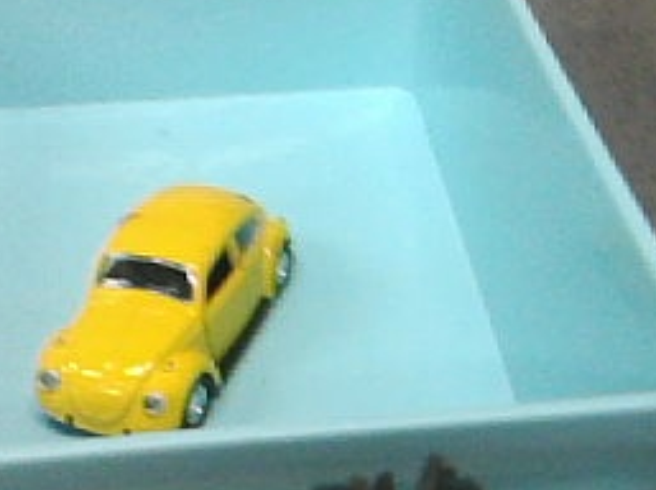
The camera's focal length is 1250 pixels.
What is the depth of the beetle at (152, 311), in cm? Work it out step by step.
Real span ≈ 4.6 cm
Endpoints: (95, 276), (230, 358)
Span in the image = sqrt((230 - 95)^2 + (358 - 276)^2) = 158 px
Distance from the camera = focal length * real span / span in the image = 1250 * 4.6 / 158 = 36.4 cm
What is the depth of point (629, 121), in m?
0.517
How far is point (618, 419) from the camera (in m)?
0.220
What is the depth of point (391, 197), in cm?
46.0
